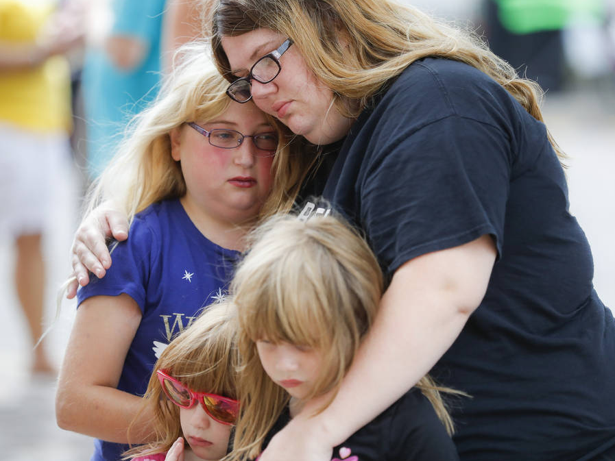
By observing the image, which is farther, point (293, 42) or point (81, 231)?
point (81, 231)

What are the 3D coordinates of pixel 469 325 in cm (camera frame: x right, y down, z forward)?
(30, 17, 313)

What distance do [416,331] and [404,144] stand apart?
327 mm

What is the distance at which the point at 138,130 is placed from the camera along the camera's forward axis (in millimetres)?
4122

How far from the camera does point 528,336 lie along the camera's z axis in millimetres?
3093

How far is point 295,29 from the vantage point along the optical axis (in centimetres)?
326

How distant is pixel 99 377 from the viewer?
11.9ft

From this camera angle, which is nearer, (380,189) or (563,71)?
(380,189)

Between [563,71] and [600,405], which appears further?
[563,71]

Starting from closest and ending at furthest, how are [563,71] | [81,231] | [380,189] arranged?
[380,189] < [81,231] < [563,71]

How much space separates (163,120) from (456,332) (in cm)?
136

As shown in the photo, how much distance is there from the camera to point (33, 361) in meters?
8.56

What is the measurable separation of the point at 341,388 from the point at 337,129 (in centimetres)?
76

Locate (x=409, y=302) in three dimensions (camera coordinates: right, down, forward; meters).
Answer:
(0.17, 0.12, 2.79)

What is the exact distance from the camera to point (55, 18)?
869cm

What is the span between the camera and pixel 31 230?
8419 mm

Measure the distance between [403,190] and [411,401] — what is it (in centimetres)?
38

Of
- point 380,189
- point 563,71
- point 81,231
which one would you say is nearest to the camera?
point 380,189

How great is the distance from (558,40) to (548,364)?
659 inches

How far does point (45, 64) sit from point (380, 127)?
5.38 m

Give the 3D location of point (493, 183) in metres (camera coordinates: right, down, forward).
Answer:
(0.31, -0.08, 2.85)

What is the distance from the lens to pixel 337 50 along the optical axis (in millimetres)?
3315

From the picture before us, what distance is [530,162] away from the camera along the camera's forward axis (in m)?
3.09
